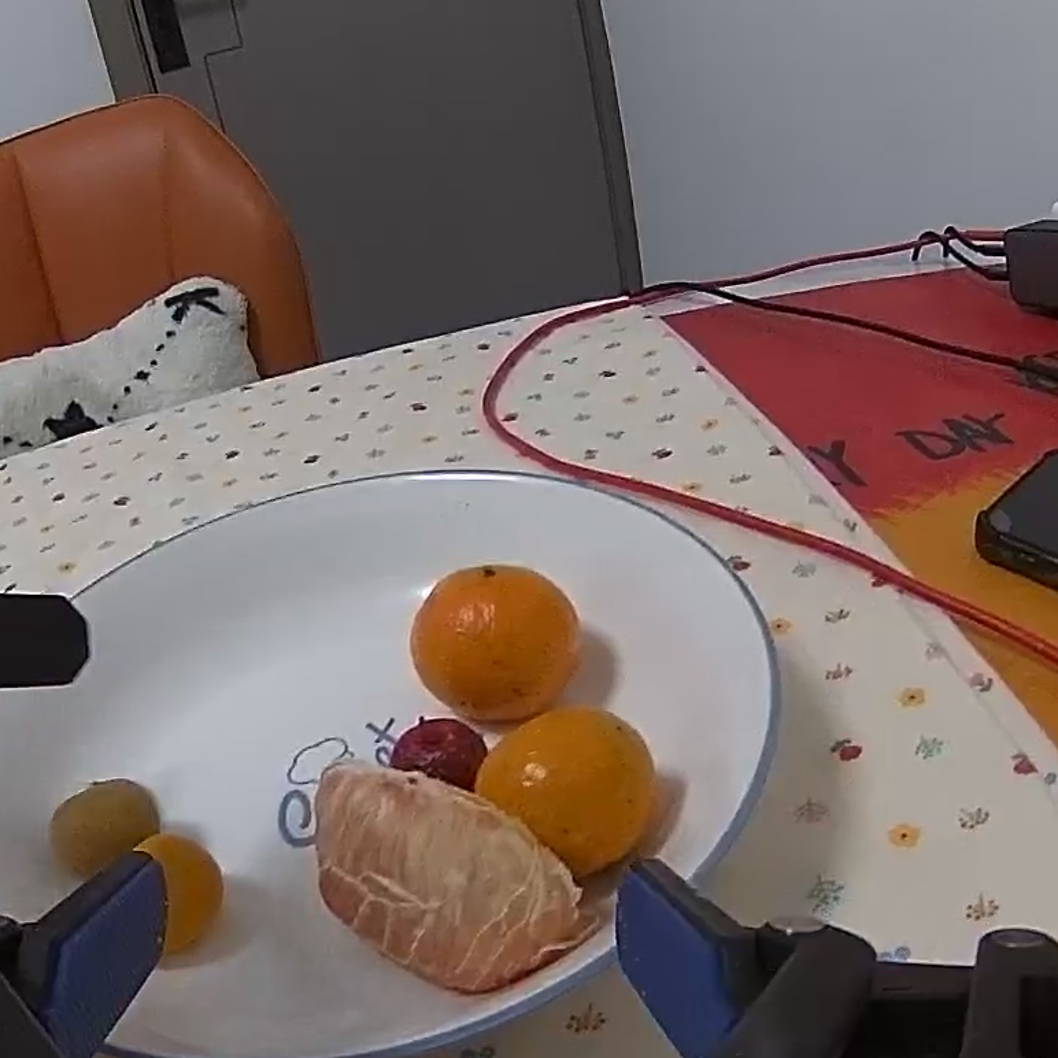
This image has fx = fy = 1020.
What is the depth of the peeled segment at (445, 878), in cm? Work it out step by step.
Actual span ≈ 3.7 cm
Edge pixels: (401, 965), (486, 802)
Span in pixels = √((486 − 401)² + (965 − 802)²) = 184 px
Depth = focal length × actual span ÷ span in pixels = 1020 × 3.7 ÷ 184 = 20.5 cm
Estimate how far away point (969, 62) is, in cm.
74.5
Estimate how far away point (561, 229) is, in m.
1.85
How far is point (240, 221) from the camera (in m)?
0.84
